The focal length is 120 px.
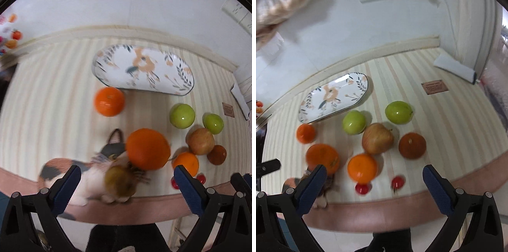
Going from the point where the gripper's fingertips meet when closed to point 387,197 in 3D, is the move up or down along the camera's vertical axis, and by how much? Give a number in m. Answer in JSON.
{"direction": "down", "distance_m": 0.103}

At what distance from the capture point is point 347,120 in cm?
27.2

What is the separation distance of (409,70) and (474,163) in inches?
12.91

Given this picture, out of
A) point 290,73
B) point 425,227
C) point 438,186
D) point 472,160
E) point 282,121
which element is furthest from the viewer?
point 282,121

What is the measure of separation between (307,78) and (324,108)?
8.85 inches

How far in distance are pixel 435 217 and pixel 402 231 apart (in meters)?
0.07

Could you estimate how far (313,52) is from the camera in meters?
0.34

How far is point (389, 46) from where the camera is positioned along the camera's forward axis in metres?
0.40

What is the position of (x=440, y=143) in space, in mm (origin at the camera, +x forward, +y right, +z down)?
(242, 130, 36)

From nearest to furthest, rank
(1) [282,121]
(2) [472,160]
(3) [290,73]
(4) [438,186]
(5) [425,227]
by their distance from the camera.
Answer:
(4) [438,186], (5) [425,227], (2) [472,160], (3) [290,73], (1) [282,121]

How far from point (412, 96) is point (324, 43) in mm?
370

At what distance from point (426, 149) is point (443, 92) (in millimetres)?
176

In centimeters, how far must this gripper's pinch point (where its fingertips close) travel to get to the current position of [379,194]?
13.6

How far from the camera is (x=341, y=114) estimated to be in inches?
13.29

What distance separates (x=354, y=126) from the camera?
26.9 cm

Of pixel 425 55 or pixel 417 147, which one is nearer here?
pixel 417 147

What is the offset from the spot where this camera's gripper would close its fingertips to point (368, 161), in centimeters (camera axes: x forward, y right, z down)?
(9.3, -1.7, 2.4)

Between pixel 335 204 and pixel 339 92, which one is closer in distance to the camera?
pixel 335 204

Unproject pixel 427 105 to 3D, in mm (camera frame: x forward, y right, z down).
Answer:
(291, 118, -54)

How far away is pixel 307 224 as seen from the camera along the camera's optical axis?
0.20m

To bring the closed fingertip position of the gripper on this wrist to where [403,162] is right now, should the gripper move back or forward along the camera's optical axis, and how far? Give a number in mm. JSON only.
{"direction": "forward", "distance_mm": 115}

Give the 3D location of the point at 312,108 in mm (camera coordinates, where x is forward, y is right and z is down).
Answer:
(376, -250, -65)

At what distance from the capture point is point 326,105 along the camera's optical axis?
0.36 metres

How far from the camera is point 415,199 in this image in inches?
7.92

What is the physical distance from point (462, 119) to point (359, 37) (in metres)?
0.43

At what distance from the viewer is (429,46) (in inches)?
16.20

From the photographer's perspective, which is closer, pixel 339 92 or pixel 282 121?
pixel 339 92
